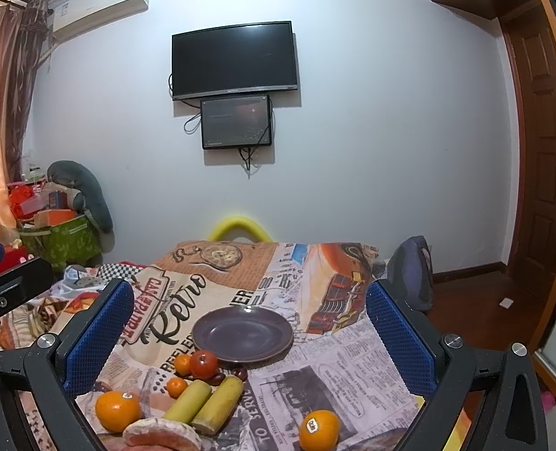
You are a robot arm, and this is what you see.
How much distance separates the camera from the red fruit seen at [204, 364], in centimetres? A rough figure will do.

38 centimetres, roughly.

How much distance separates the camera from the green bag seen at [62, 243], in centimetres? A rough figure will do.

126 centimetres from the camera.

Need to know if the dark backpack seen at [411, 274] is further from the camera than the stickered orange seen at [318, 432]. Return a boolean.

true

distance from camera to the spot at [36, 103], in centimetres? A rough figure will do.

That's 140 centimetres.

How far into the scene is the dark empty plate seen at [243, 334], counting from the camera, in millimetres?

It's 522 millimetres away.

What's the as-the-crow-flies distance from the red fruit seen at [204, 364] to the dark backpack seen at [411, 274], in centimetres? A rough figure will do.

139 centimetres

